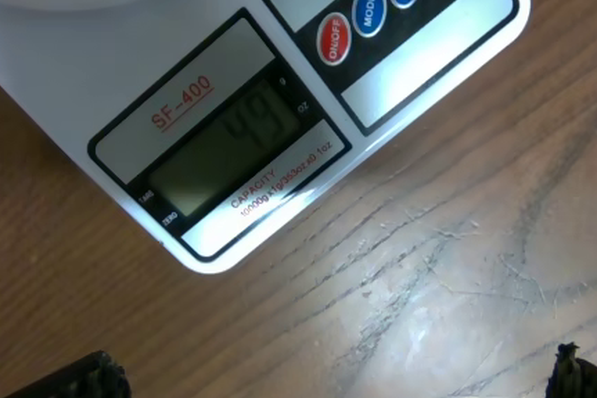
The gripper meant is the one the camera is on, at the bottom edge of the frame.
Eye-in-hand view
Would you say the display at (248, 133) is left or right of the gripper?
left
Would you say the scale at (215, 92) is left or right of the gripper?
left
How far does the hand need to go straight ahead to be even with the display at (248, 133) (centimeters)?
7.6 cm
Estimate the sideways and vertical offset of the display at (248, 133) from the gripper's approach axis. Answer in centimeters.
left: 2.9 cm, up: 3.4 cm
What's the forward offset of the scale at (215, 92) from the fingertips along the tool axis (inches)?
3.0 in
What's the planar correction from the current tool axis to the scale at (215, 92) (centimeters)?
left: 3.9 cm, up: 4.7 cm
